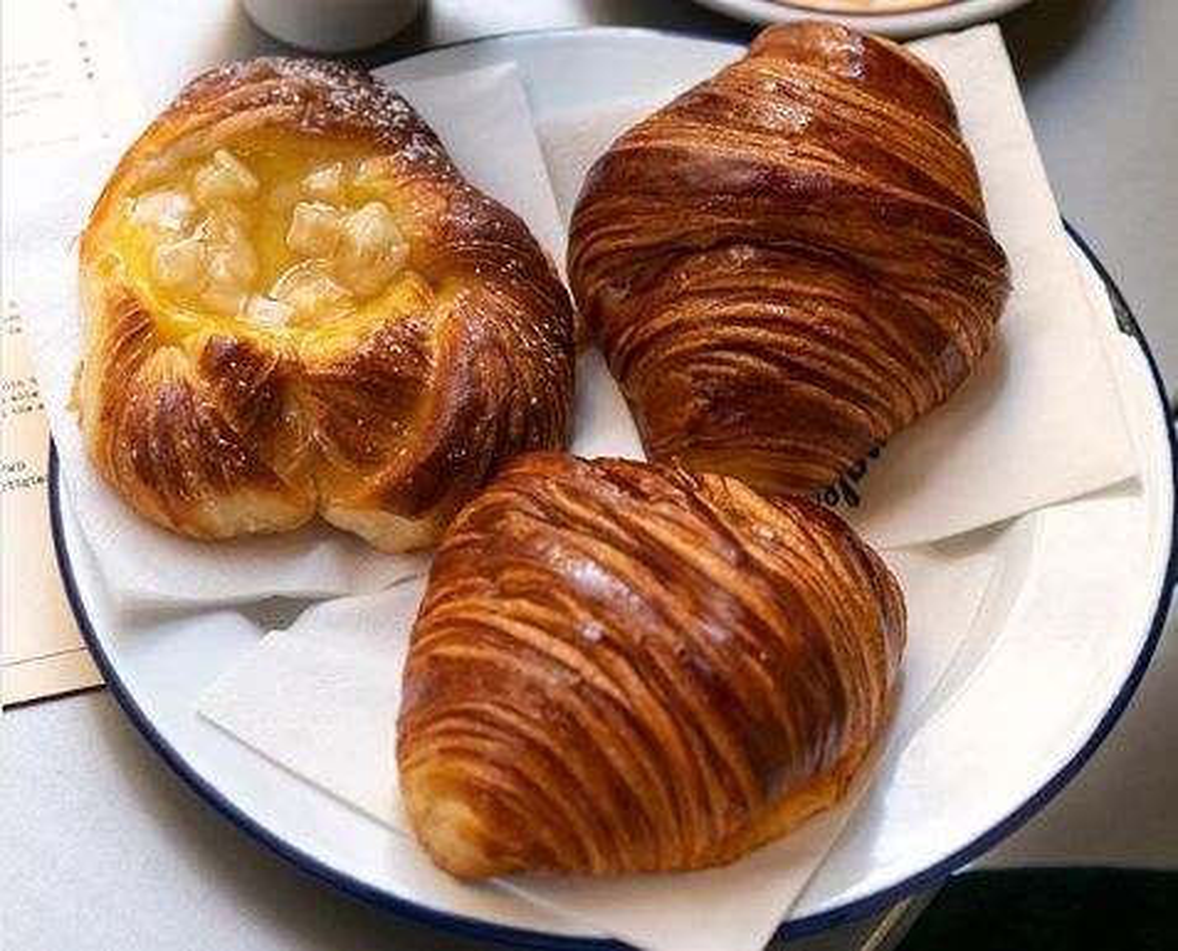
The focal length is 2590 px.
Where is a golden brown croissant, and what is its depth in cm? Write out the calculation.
Location: (635, 673)
Opposite edges: (398, 737), (897, 599)
Size in pixels = √((897 - 398)² + (737 - 599)²) = 518 px
True size ≈ 11.7 cm
Depth = focal length × true size / size in pixels = 2590 × 11.7 / 518 = 58.5 cm
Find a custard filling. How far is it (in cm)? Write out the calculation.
Location: (267, 238)
Opposite edges: (127, 238), (406, 240)
Size in pixels = √((406 - 127)² + (240 - 238)²) = 279 px
True size ≈ 7.3 cm
Depth = focal length × true size / size in pixels = 2590 × 7.3 / 279 = 67.8 cm
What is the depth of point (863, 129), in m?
0.663
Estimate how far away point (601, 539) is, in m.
0.597
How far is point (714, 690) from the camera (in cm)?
58.1
